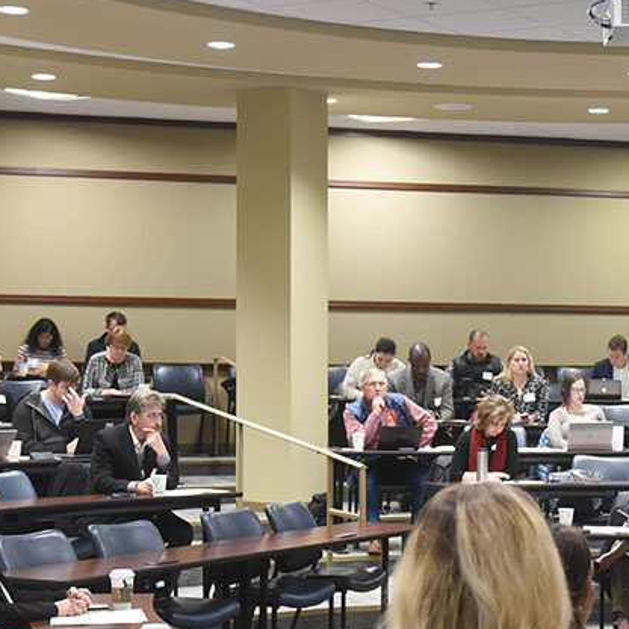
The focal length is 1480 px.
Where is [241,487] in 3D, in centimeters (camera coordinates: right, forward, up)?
(-56, 1137, -133)

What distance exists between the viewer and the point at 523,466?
35.1ft

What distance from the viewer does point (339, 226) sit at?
1510 cm

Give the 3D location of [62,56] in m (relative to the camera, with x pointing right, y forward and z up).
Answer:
(-1.79, 10.66, 1.82)

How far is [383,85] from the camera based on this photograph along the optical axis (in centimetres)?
1153

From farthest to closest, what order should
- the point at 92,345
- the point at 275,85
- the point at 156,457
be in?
the point at 92,345 → the point at 275,85 → the point at 156,457

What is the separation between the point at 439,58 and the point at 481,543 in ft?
28.1

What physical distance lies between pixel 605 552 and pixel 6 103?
762 cm

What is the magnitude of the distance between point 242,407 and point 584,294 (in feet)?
18.8

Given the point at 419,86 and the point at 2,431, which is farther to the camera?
the point at 419,86

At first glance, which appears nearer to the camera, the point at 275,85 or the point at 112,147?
the point at 275,85

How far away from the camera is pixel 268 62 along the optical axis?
10.6 m

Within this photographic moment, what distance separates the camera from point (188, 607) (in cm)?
689

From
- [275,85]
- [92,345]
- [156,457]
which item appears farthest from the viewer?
[92,345]

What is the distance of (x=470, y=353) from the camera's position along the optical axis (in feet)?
44.8

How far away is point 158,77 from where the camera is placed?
11171 mm

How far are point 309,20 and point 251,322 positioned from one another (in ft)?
8.76

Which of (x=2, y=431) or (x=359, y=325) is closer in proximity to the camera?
(x=2, y=431)

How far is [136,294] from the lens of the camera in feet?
47.5

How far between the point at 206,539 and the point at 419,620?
521cm

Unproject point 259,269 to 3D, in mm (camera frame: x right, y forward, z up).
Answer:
(-420, 11327, 336)

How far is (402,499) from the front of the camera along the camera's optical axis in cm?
1167

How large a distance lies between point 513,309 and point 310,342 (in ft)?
15.7
